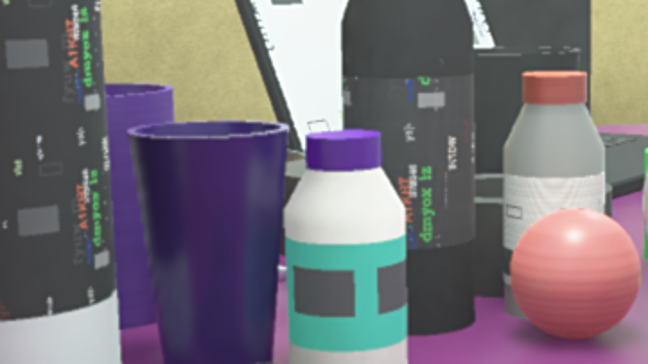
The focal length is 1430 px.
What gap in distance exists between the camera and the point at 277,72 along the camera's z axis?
43.41 inches

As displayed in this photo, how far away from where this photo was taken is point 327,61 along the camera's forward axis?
3.789 ft

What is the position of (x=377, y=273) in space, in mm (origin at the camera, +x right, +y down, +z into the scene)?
(21, 36, 554)

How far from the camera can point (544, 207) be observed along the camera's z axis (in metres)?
0.648

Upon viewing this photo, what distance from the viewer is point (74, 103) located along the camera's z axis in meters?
0.523

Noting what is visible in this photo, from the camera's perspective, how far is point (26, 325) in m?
0.518

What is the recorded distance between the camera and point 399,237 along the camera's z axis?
561mm

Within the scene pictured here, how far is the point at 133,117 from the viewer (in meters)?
0.656

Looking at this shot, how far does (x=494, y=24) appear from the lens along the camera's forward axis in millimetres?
2042

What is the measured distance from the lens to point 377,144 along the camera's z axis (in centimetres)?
56.1

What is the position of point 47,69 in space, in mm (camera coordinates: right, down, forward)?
(-97, -39, 513)

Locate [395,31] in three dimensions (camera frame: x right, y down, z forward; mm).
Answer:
(31, -65, 617)
